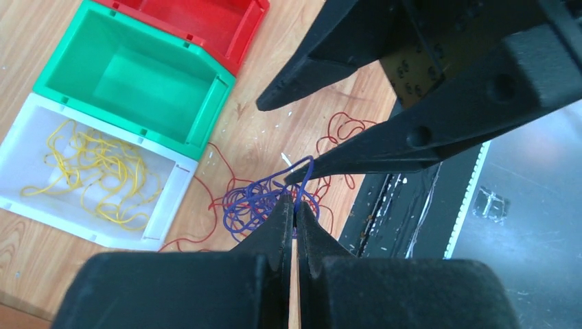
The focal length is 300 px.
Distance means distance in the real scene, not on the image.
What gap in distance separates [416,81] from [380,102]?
314 millimetres

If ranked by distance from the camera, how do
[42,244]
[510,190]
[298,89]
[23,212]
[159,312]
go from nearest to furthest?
[159,312]
[298,89]
[23,212]
[42,244]
[510,190]

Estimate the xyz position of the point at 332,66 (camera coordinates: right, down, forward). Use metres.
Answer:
(0.019, -0.053, 0.155)

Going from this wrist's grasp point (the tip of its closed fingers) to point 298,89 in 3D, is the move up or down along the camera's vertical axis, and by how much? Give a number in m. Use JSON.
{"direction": "up", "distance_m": 0.061}

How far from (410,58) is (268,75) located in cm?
31.2

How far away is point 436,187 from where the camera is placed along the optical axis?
1.460ft

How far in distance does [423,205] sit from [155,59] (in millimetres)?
438

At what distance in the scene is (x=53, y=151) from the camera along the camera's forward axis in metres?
0.35

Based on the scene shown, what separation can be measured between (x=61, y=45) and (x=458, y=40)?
1.288ft

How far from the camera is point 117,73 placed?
0.40 metres

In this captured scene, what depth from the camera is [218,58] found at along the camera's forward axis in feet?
1.20

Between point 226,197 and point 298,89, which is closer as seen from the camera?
point 298,89

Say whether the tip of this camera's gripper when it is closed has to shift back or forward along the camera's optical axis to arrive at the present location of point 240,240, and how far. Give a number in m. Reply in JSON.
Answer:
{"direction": "forward", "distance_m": 0.250}

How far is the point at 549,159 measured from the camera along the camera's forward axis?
478mm

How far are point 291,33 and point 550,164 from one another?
0.47 meters

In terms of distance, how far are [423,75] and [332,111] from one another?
300mm

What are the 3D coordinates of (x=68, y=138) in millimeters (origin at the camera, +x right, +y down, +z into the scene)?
(-279, -35, 360)

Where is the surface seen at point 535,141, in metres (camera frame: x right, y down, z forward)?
(0.391, -0.043, 0.478)

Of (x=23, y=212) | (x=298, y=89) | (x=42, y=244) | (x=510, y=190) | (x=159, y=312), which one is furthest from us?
(x=510, y=190)

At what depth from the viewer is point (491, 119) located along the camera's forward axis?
87mm

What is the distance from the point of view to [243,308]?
0.108 ft

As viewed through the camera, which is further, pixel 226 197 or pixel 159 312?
pixel 226 197

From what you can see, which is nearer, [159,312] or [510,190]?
[159,312]

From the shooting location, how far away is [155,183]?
0.39 meters

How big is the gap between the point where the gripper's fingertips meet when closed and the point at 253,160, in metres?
0.27

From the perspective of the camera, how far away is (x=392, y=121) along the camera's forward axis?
117 millimetres

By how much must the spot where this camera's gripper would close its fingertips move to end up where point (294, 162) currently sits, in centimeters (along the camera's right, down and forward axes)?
(-0.1, -2.6, 27.4)
